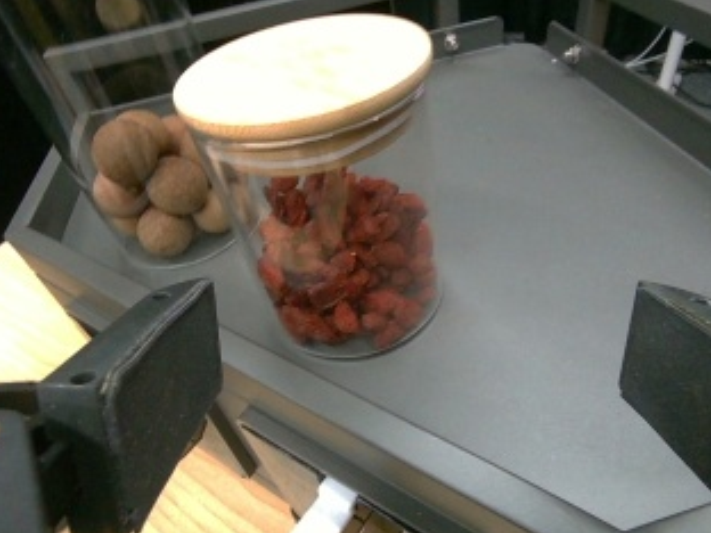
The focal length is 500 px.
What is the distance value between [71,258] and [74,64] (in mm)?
74

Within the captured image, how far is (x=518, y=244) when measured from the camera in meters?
0.188

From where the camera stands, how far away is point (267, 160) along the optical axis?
0.113 metres

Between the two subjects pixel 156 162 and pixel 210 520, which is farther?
pixel 210 520

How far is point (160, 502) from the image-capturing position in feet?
0.907

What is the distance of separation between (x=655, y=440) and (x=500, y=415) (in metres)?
0.040

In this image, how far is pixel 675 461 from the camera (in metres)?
0.123

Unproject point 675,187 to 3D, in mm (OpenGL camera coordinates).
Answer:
(132, 32, -197)

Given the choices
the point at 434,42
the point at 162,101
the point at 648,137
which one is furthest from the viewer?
the point at 434,42

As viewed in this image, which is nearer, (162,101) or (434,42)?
(162,101)

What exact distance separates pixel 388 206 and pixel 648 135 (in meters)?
0.167

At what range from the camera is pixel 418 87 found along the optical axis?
0.116 m

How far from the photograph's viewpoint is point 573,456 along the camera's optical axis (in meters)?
0.128

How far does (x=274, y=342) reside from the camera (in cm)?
17.5

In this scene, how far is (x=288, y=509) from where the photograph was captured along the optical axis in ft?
0.857

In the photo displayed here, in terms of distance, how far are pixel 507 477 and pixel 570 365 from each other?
53mm

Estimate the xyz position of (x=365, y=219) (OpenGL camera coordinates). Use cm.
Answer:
(0.3, 1.2, -13.0)

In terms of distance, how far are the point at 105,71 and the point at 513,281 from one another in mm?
153

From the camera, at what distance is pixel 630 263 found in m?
0.172

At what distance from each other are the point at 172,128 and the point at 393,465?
139 millimetres

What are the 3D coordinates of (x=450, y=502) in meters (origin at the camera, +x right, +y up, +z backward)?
(0.022, -0.056, -0.115)

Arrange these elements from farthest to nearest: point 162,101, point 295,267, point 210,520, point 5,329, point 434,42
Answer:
point 5,329 > point 434,42 > point 210,520 > point 162,101 > point 295,267

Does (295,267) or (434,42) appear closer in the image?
(295,267)
